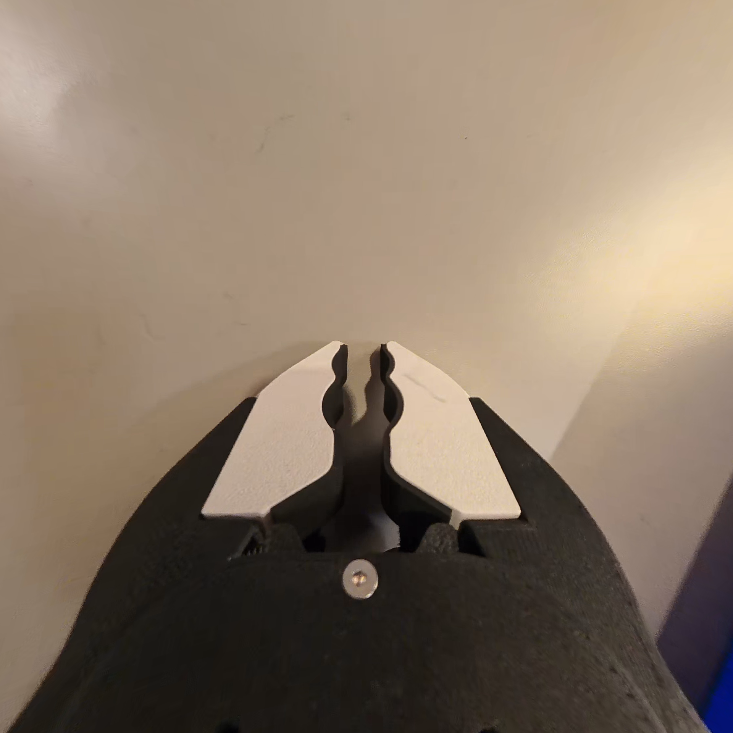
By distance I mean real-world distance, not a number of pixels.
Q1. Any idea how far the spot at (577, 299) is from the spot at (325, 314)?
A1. It's about 12 cm.

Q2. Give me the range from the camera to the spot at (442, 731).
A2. About 4 cm from the camera.

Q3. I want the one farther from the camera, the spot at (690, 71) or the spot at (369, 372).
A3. The spot at (690, 71) is further away.

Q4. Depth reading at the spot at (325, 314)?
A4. I'd estimate 15 cm.

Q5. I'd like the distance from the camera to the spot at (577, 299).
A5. 15 cm.

